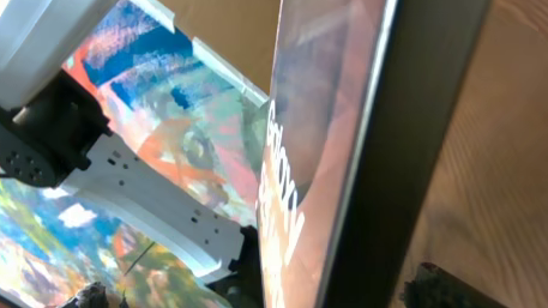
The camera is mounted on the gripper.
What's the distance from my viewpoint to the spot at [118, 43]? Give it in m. 0.914 metres
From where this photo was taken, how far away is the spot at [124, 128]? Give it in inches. 41.6 inches
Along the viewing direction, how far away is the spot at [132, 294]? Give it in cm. 149.8 centimetres
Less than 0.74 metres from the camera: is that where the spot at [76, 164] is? yes
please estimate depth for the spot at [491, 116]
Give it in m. 0.510 metres
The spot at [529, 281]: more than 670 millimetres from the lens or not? no
